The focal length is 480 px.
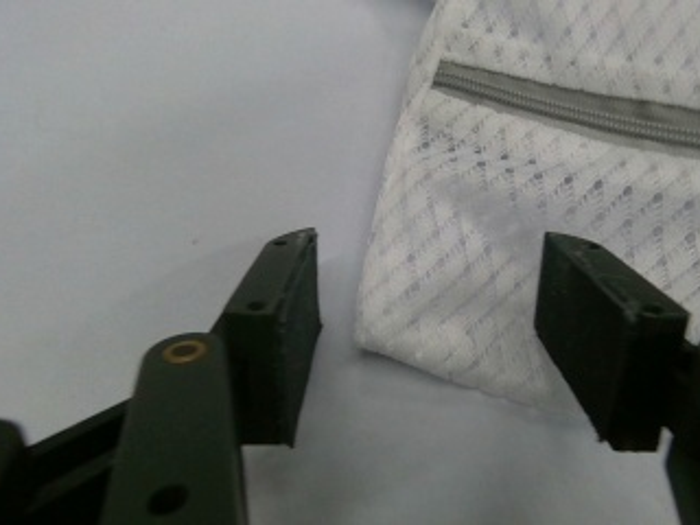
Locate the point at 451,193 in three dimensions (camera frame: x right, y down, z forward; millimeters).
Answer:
(27, -18, 125)

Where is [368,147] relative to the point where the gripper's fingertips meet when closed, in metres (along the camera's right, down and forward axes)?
(-0.013, -0.039, 0.021)

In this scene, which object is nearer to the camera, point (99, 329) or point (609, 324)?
point (609, 324)

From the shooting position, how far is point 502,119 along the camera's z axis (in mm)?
134

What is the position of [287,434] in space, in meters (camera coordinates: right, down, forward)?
(-0.010, 0.028, 0.077)

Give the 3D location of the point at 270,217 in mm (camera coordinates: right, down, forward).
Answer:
(-21, -12, 126)

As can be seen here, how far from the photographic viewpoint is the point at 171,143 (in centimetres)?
13.5

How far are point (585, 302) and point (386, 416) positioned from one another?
52mm

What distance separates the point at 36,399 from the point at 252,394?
0.068 metres

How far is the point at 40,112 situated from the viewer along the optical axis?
0.140 metres

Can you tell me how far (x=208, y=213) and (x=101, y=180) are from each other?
1.24 inches

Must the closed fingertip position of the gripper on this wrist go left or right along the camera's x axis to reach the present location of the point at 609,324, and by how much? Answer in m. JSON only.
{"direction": "right", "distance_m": 0.021}

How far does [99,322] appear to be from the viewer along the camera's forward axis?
0.386 feet

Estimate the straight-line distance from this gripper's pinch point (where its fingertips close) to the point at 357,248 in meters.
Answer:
0.021

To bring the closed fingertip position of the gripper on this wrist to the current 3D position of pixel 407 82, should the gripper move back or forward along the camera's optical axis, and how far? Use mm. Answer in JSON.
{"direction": "forward", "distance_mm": 29}

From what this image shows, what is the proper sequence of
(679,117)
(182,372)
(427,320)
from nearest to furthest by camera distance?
1. (182,372)
2. (427,320)
3. (679,117)

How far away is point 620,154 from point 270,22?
112 millimetres

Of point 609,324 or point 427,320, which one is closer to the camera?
point 609,324

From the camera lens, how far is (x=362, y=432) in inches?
4.18

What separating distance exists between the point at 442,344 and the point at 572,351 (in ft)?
0.090

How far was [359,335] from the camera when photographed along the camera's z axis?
0.337 ft

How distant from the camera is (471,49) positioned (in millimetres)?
143

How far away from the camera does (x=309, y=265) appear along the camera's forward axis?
0.093 meters

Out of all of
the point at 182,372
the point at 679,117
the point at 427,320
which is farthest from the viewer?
the point at 679,117

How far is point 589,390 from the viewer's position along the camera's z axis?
74 mm

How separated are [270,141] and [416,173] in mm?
42
